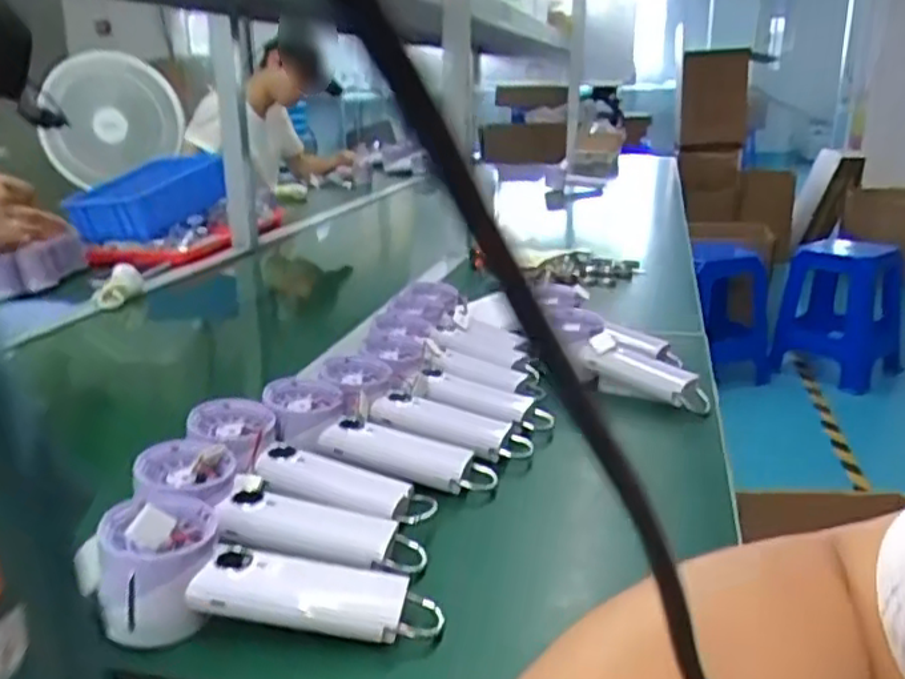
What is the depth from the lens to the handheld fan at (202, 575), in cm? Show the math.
Opposite edges: (78, 584), (407, 577)
Actual size parallel to the image plane ≈ 18.9 cm
Apparent size = √((407 - 78)² + (584 - 577)²) = 329 px
Focal length ≈ 770 px
Depth = focal length × actual size / apparent size = 770 × 18.9 / 329 = 44.2 cm
